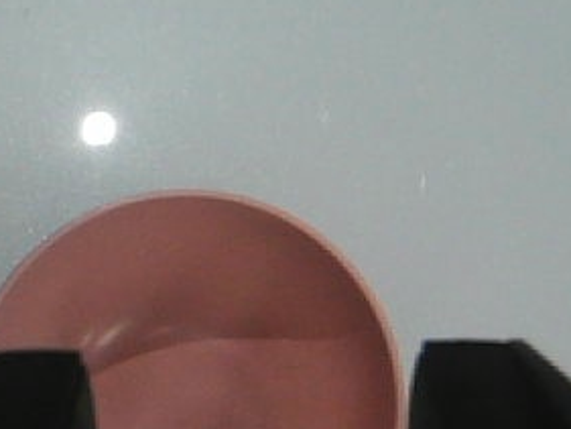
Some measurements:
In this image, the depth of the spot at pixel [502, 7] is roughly 457 mm.
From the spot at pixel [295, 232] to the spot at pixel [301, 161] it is 83 mm.
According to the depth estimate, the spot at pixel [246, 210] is 338 mm from the camera.
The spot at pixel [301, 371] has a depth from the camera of 356 mm.
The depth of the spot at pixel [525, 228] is 408 mm.
